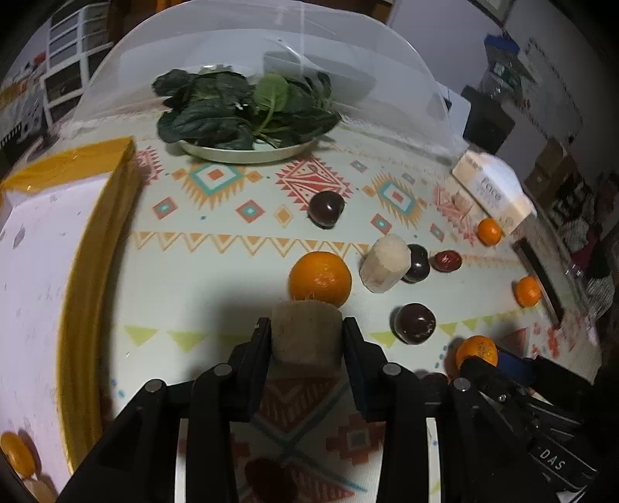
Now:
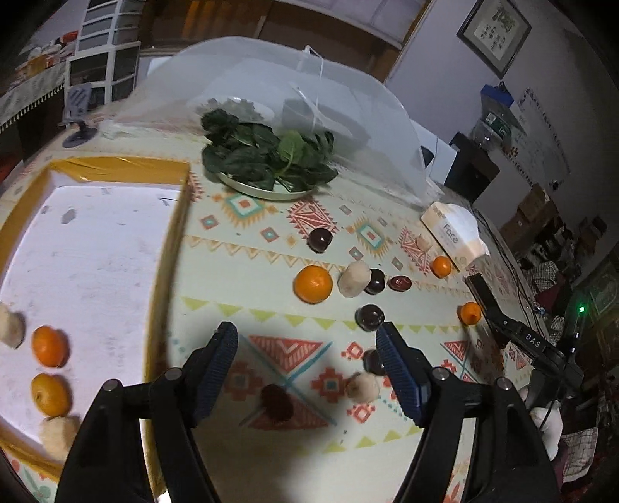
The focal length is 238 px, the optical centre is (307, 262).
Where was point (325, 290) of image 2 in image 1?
[339, 291]
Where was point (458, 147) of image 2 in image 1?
[469, 100]
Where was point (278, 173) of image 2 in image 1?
[259, 128]
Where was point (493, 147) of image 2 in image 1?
[505, 100]
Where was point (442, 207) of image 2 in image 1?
[476, 157]
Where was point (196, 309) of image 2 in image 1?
[142, 343]
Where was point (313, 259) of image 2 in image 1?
[318, 240]
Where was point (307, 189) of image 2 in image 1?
[301, 142]
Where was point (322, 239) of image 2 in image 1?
[329, 207]
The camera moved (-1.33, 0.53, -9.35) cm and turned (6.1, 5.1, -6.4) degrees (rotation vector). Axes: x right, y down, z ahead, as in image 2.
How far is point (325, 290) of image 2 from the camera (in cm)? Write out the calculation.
Same point in image 1: (339, 291)
Lens distortion: small
Without the rotation = (339, 291) rotated by (-6.1, -5.1, 6.4) degrees = (313, 319)
Parallax in y = 319 - 290 = 29 px
Pixels from centre = 319 - 262 = 57 px
Depth = (focal length * move down - pixels from centre * move ahead) / parallax = (238 * 0.53 - 57 * (-9.35)) / 29 = (126.14 - (-532.95)) / 29 = 659.09 / 29 = 22.7 cm
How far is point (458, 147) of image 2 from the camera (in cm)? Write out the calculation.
Same point in image 1: (469, 100)
Lens distortion: too large to triangulate
Estimated depth ≈ 126.2 cm
